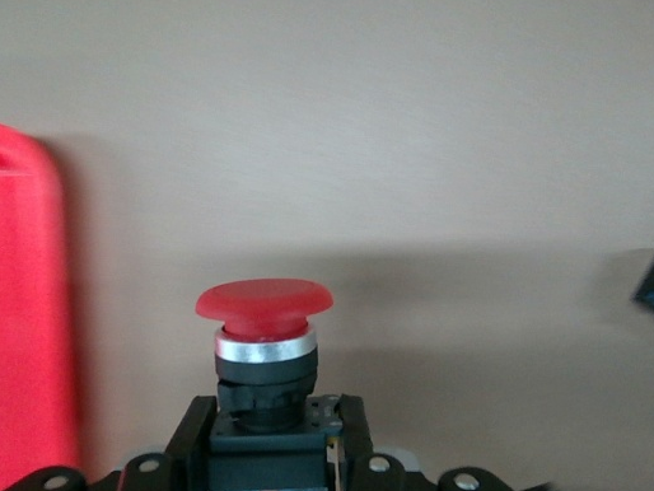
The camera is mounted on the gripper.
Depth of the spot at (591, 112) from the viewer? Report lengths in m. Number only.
0.259
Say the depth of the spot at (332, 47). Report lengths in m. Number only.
0.263
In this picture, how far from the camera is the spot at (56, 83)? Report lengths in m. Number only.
0.271
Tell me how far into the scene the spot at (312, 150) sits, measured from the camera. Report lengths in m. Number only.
0.267
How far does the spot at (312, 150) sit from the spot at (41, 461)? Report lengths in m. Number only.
0.243
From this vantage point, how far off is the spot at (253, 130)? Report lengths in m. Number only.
0.268
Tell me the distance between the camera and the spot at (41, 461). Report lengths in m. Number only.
0.286
